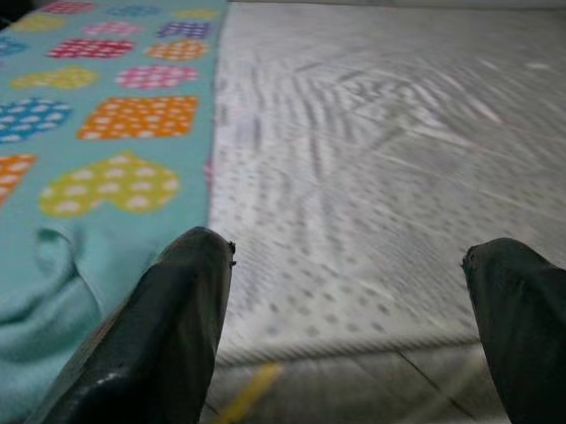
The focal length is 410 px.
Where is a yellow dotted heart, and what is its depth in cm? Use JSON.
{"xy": [138, 185], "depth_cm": 42.8}
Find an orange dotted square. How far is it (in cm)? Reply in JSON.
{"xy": [125, 117], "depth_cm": 55.9}
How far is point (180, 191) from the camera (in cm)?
42.3
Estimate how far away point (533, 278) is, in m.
0.07
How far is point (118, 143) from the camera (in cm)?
50.2
